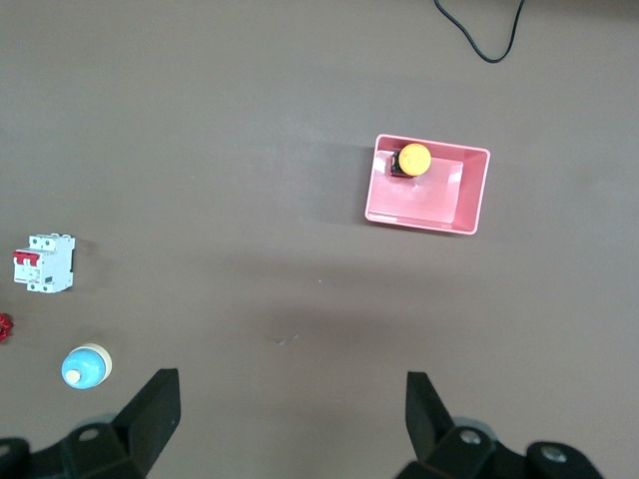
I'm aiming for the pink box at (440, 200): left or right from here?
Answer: right
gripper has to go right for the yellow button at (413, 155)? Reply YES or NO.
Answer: YES
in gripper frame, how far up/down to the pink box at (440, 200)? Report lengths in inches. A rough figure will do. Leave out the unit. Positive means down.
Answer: -3
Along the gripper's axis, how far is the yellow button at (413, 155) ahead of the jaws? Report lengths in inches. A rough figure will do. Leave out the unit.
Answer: 13
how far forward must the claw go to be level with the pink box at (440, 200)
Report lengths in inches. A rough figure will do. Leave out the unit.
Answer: 16
